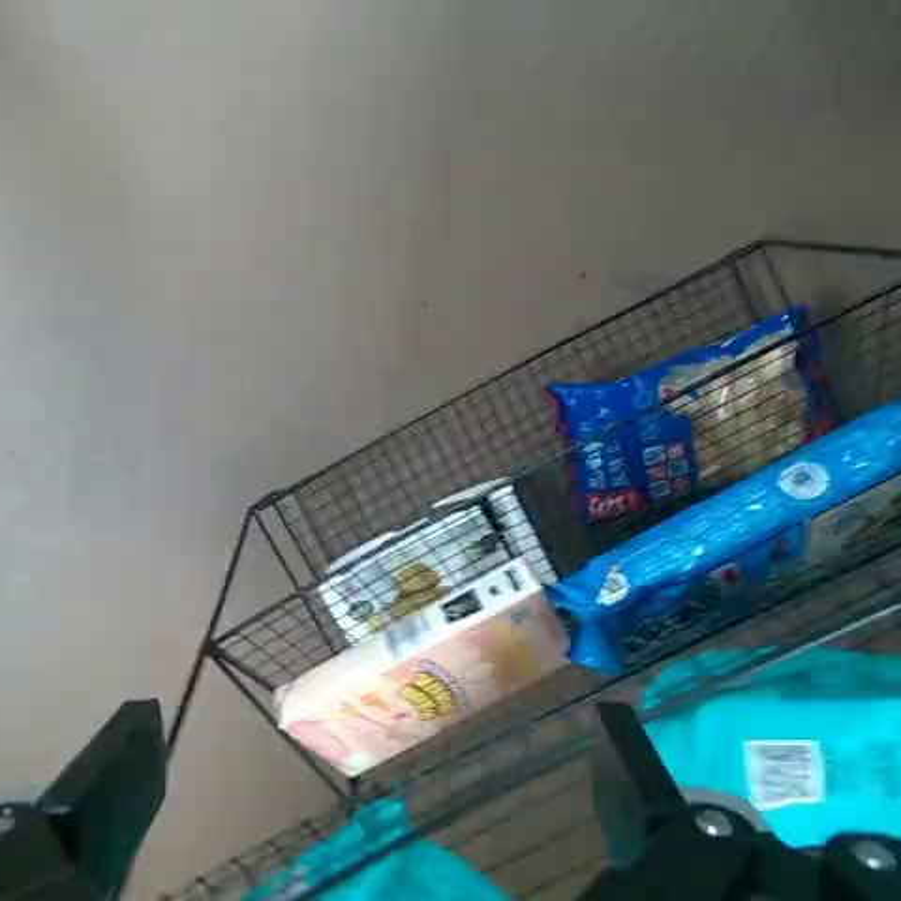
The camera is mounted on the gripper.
approach-axis distance from the fingertips to the blue snack bag at 674,423	34.5 centimetres.
the blue snack bag at 674,423 lateral offset from the fingertips	17.8 centimetres to the right.
EE-frame vertical error the blue snack bag at 674,423	3.6 centimetres up.
